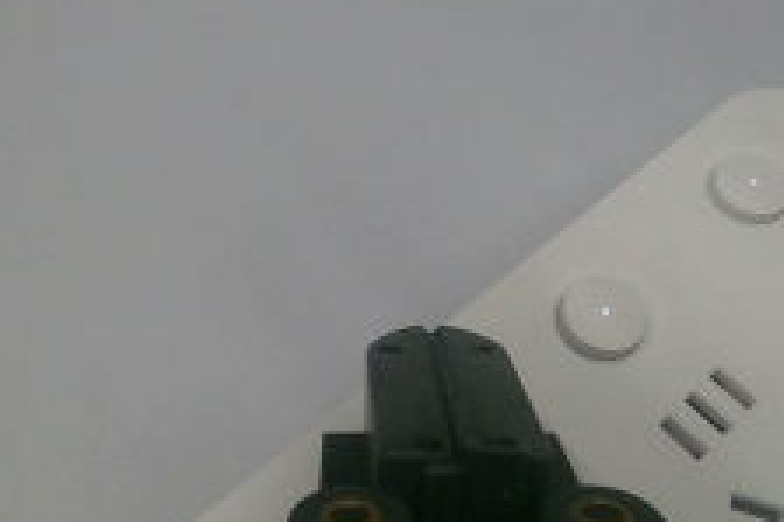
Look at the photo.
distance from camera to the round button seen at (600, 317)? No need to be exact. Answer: 5 in.
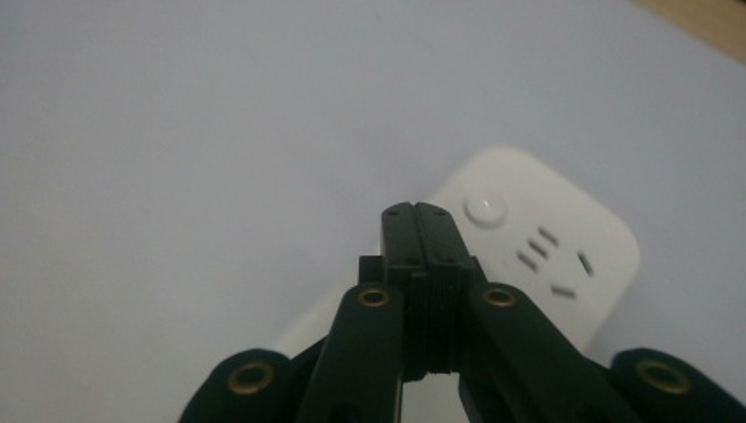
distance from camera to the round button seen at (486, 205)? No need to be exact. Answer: 5 in.
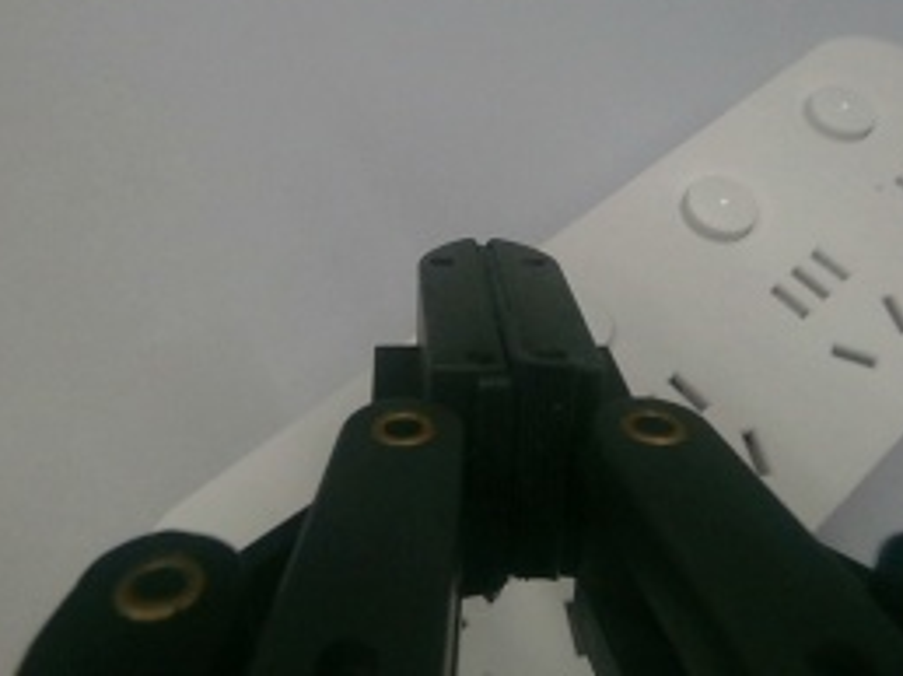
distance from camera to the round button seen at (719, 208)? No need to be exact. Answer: 6 in.
